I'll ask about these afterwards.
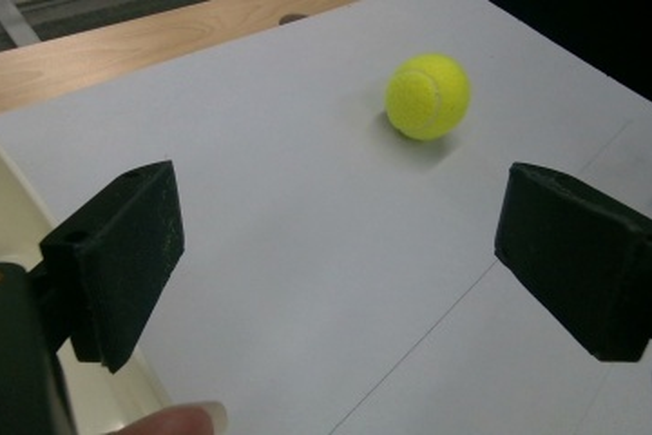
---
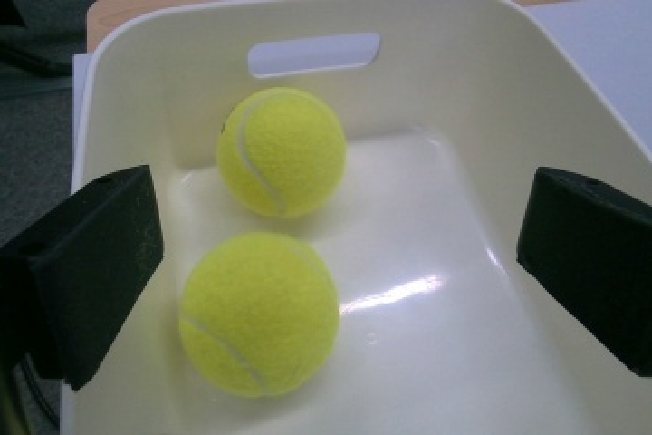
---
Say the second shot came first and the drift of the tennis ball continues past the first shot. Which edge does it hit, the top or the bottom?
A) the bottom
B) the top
B

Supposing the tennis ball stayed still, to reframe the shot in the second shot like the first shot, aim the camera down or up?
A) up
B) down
B

